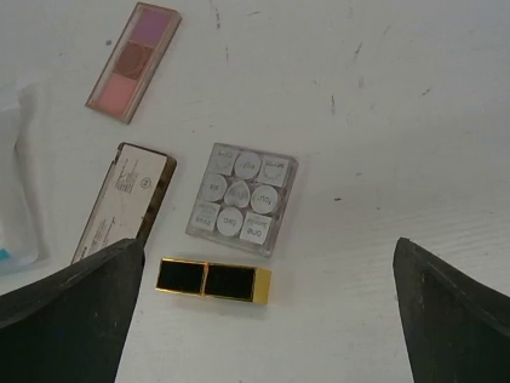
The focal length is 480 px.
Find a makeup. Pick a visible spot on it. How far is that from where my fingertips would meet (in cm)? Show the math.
Where the fingertips would meet: pixel (267, 252), depth: about 14.9 cm
Makeup: pixel (145, 38), depth: about 40.4 cm
Forward = object depth - fingertip depth = 40.4 - 14.9 = 25.5 cm
Right of the fingertips: about -11.5 cm
Down from the fingertips: about -15.5 cm
Straight-line distance = sqrt(forward^2 + right^2 + down^2) = sqrt(25.5^2 + (-11.5)^2 + (-15.5)^2) = 32.0 cm
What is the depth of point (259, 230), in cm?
31.8
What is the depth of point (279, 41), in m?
0.364
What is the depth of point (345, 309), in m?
0.296
